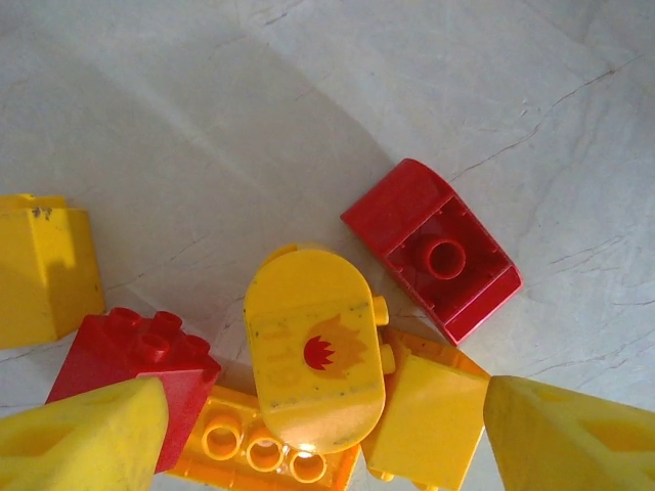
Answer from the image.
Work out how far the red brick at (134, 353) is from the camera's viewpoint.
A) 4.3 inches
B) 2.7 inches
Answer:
A
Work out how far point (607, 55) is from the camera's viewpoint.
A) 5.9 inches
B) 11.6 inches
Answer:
A
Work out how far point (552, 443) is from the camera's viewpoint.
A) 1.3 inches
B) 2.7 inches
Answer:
B
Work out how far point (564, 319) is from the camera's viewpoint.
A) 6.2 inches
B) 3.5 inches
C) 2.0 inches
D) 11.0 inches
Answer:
A
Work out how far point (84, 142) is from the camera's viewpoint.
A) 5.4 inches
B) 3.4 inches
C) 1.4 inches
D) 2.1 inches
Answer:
A
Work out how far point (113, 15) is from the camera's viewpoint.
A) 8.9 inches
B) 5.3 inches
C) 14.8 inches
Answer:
B
